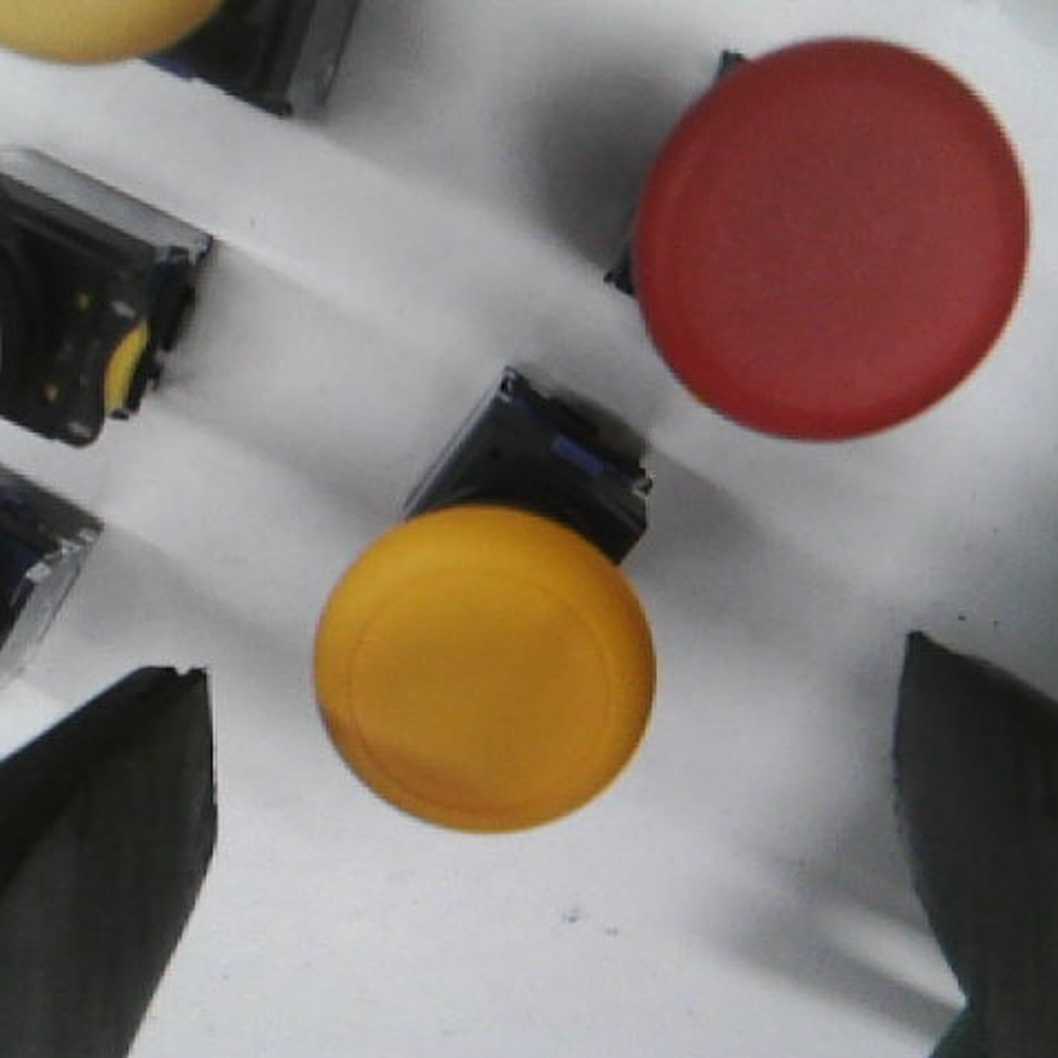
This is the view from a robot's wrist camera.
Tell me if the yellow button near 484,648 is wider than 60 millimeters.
nope
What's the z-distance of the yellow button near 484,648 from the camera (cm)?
Looks like 11.9 centimeters.
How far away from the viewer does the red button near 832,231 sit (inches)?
Somewhere near 4.2 inches.
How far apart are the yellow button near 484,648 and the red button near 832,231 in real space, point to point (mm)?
I'd say 56 millimeters.
